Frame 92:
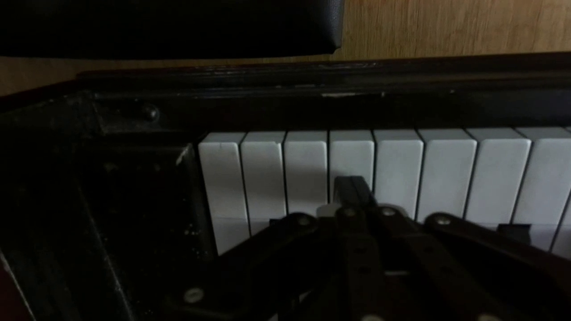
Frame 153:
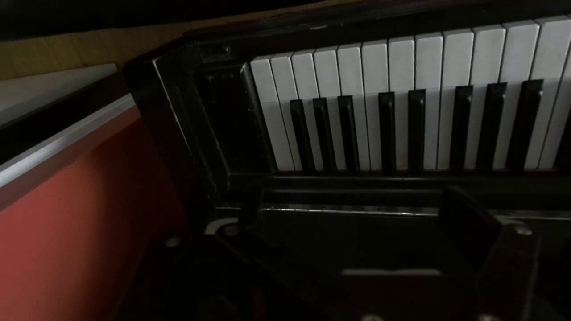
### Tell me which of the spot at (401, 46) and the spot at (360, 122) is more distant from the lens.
The spot at (360, 122)

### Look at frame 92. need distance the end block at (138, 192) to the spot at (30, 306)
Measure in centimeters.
About 6.9 cm

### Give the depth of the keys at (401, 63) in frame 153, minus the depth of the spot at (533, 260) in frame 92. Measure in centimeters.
20.9 cm

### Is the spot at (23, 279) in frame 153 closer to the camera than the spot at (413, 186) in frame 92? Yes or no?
No

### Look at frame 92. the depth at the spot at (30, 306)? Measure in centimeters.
About 15.3 cm

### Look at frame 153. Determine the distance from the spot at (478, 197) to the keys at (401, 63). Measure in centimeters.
About 16.4 cm

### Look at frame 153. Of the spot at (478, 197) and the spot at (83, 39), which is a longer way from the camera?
The spot at (83, 39)

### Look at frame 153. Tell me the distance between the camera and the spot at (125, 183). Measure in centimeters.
About 52.7 cm

